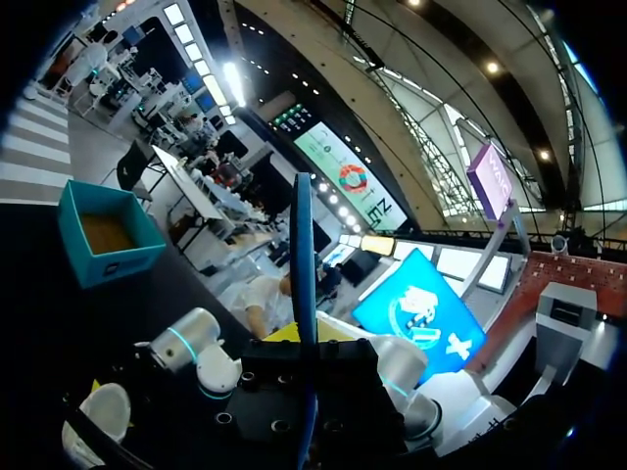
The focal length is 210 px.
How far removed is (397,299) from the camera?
126.5 centimetres

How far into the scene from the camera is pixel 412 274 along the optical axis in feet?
4.16

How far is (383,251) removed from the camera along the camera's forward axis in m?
5.43

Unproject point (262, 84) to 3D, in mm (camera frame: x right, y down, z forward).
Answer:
(-1649, -5168, 5339)

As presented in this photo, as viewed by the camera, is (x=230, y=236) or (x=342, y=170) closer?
(x=230, y=236)

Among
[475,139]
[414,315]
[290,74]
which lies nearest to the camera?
[414,315]

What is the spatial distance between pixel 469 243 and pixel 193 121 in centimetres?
750.1

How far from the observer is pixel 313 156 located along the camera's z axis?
603.1cm

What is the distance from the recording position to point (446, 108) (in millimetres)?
3569

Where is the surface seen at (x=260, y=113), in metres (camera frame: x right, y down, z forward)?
(-1.680, -4.139, 5.709)

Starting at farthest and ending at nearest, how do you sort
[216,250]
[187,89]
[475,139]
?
[187,89]
[475,139]
[216,250]

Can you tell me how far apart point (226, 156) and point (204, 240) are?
14.424 ft

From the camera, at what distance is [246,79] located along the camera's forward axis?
5157 millimetres

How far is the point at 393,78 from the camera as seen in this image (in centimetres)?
415.2

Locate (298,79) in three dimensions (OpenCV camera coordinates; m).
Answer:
(-0.427, -5.140, 5.191)

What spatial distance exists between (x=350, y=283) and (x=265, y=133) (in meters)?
5.37

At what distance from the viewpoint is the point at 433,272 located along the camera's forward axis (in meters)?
1.24

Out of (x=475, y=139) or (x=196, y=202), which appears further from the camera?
(x=475, y=139)

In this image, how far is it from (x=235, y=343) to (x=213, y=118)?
22.068 feet

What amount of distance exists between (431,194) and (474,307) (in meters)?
4.34

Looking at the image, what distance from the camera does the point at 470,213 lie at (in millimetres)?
4182

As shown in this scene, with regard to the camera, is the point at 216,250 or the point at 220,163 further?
the point at 220,163

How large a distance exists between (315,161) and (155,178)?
4.72 meters
